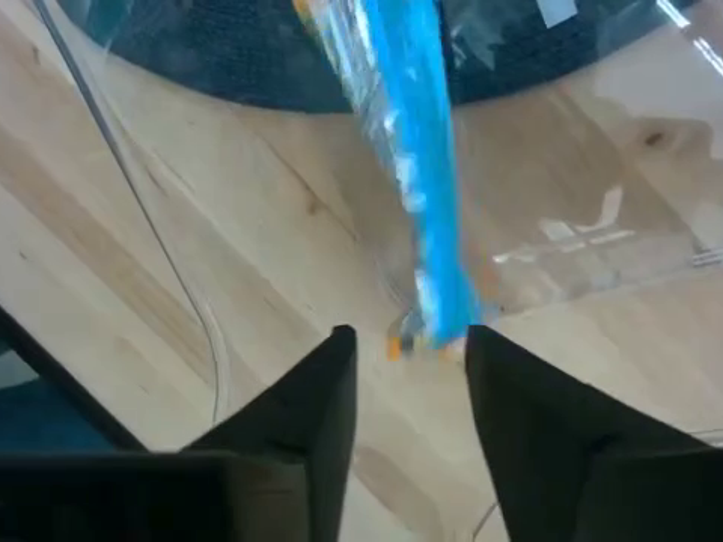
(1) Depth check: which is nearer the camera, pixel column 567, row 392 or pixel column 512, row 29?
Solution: pixel column 567, row 392
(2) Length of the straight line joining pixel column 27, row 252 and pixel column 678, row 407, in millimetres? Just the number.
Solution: 301
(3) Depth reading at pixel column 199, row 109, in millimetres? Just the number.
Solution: 194
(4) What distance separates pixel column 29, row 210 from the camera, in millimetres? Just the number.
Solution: 242
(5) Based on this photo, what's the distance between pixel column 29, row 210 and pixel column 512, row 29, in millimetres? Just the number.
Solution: 233
